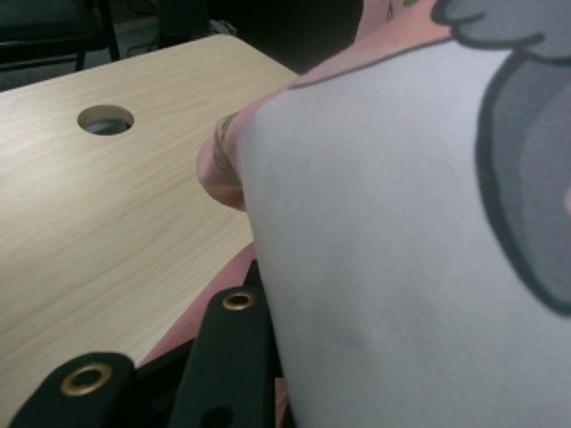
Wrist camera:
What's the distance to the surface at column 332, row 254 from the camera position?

It's 6.1 cm away.

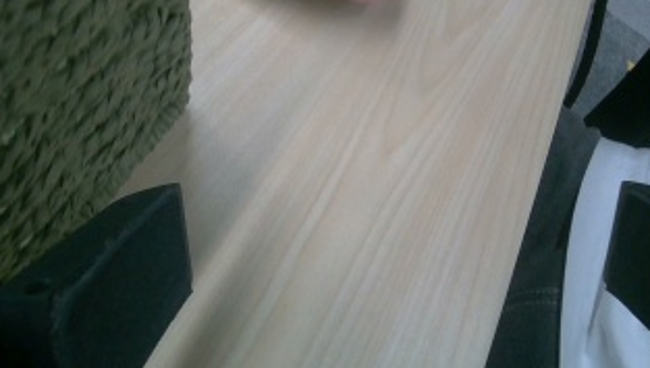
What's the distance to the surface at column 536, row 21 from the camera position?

It's 25.2 cm away.

